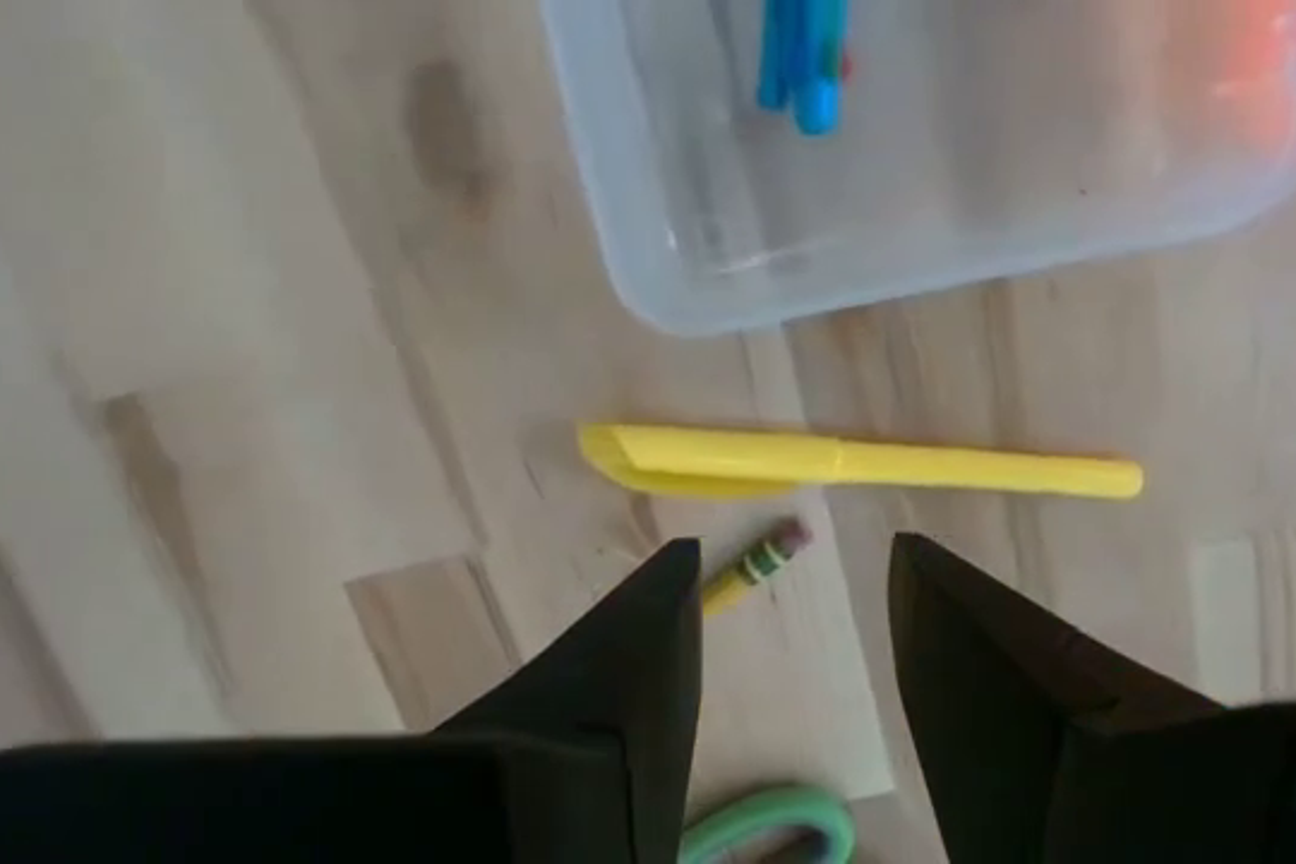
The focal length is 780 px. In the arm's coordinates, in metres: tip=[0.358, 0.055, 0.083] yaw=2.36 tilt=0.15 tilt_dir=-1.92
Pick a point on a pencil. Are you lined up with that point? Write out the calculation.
Pencil: at (752, 570)
Where the gripper would land: (781, 433)
Offset right in the image: about -0.007 m
Offset up in the image: about -0.036 m
Image right, in the arm's axes = (cos(yaw), sin(yaw)) = (cos(2.36), sin(2.36)) = (-0.710, 0.704)
Image up, in the arm's axes = (-sin(yaw), cos(yaw)) = (-0.704, -0.710)
Move = offset right * image right + offset up * image up = -0.007 * (-0.710, 0.704) + (-0.036) * (-0.704, -0.710) = (0.030, 0.021) m
Goal = tip + move = (0.358, 0.055) + (0.030, 0.021) = (0.388, 0.076) m
Length of the move = sqrt(0.030^2 + 0.021^2) = 0.037 m
Lined up (within 0.02 m)? 0.037 >= 0.02, so no
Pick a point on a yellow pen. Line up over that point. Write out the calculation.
Yellow pen: at (860, 462)
Where the gripper would land: (781, 433)
Offset right in the image: about 0.019 m
Offset up in the image: about -0.006 m
Image right, in the arm's axes = (cos(yaw), sin(yaw)) = (cos(2.36), sin(2.36)) = (-0.710, 0.704)
Image up, in the arm's axes = (-sin(yaw), cos(yaw)) = (-0.704, -0.710)
Move = offset right * image right + offset up * image up = 0.019 * (-0.710, 0.704) + (-0.006) * (-0.704, -0.710) = (-0.009, 0.018) m
Goal = tip + move = (0.358, 0.055) + (-0.009, 0.018) = (0.349, 0.073) m
Length of the move = sqrt((-0.009)^2 + 0.018^2) = 0.02012 m
Lined up before moving (within 0.02 m)? 0.02012 >= 0.02, so no
